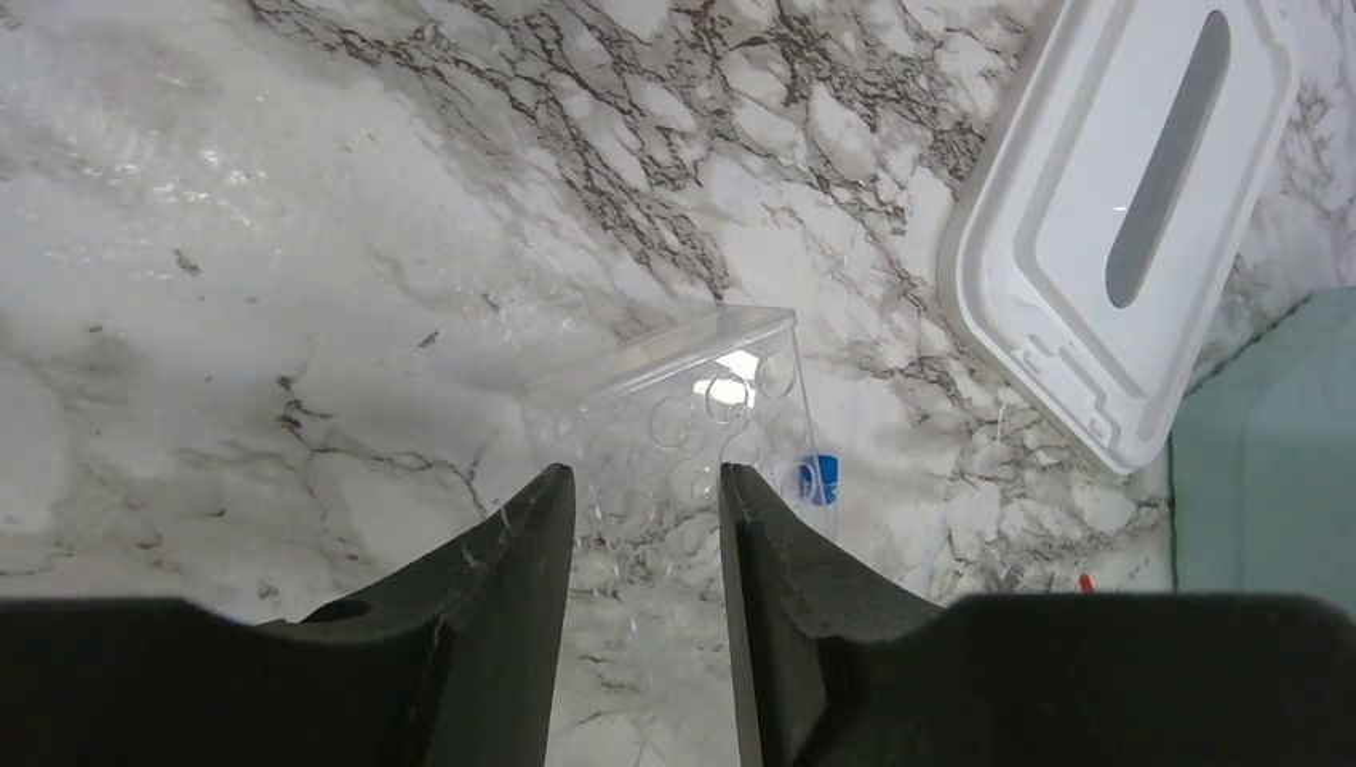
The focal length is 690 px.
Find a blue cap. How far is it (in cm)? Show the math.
Location: (821, 464)
Opposite edges: (819, 454), (819, 505)
Apparent size = 505 - 454 = 51 px
Real size ≈ 2.0 cm
Distance = focal length * real size / apparent size = 690 * 2.0 / 51 = 27.1 cm
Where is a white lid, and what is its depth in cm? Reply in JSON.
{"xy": [1099, 219], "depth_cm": 32.3}
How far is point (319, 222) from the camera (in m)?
0.17
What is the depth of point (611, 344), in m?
0.21
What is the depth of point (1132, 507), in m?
0.41
